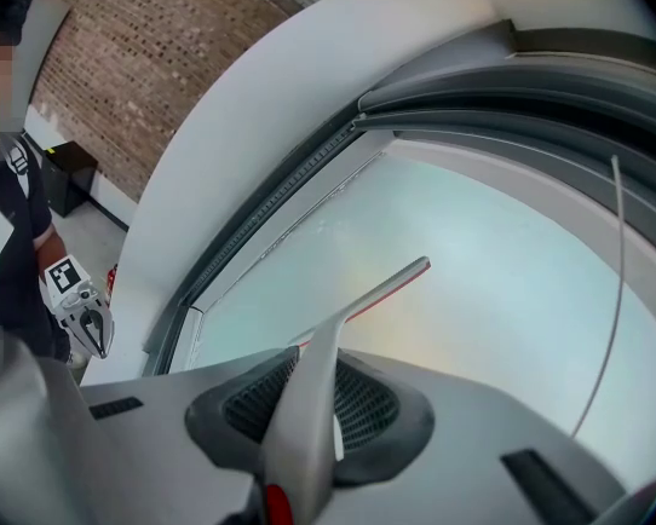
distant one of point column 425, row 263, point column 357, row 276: point column 357, row 276
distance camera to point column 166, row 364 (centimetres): 34.3
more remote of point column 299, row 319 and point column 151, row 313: point column 151, row 313
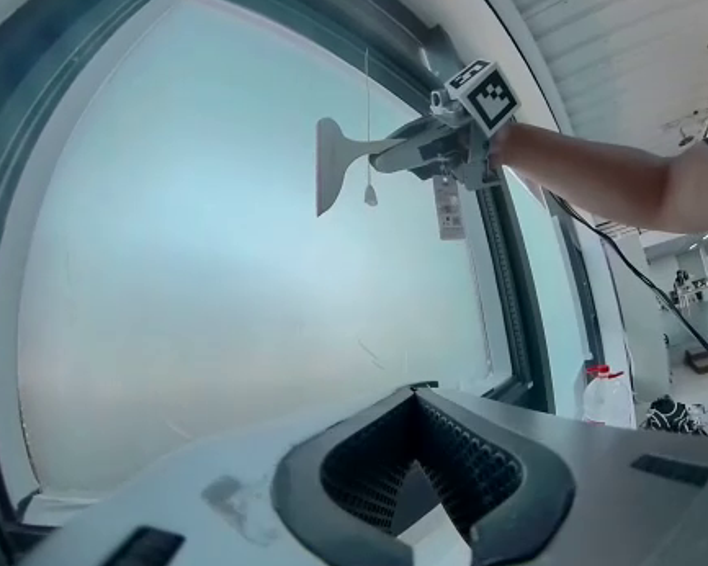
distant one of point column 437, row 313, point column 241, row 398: point column 437, row 313
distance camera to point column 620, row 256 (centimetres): 174.9
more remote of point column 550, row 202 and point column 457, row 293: point column 550, row 202
